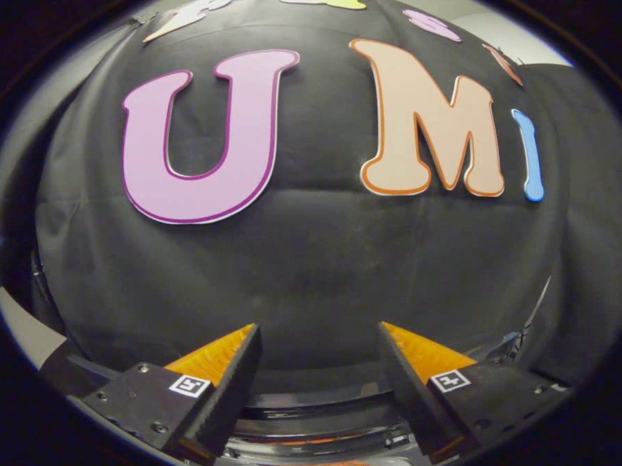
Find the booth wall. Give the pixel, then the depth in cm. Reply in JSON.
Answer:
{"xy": [317, 258], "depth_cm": 30.7}

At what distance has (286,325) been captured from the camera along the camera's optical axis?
32.3 centimetres

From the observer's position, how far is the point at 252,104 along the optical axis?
256 millimetres

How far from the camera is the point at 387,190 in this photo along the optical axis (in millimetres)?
281

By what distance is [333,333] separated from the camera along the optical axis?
0.333 meters

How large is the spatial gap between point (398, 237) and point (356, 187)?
0.338 ft

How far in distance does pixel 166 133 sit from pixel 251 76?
0.511 ft

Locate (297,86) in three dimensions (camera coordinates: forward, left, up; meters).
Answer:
(0.260, 0.023, 0.240)

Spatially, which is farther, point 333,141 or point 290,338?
point 290,338

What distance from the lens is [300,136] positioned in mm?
274

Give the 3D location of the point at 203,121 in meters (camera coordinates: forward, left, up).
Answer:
(0.261, 0.156, 0.184)

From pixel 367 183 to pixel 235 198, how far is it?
6.71 inches

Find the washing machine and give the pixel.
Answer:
(317, 434)

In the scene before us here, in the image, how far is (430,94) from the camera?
0.809 ft

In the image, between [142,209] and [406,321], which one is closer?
[142,209]

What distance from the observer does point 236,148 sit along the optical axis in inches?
10.58

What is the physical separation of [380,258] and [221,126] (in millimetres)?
313

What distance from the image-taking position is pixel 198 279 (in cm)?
30.0
